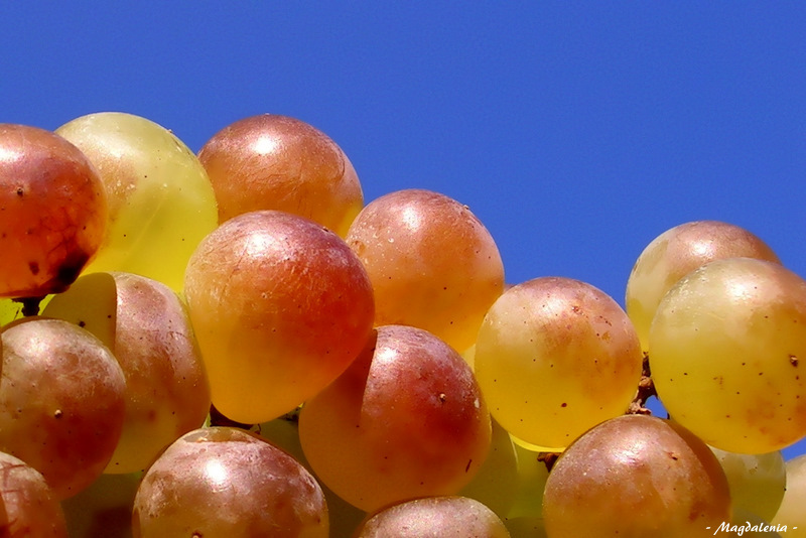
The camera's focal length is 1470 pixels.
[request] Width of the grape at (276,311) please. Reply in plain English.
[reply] Measured across, the grape at (276,311) comes to 1.6 centimetres.
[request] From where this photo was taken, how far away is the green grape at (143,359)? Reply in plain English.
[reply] The distance between the lens and the green grape at (143,359) is 12.3 centimetres.
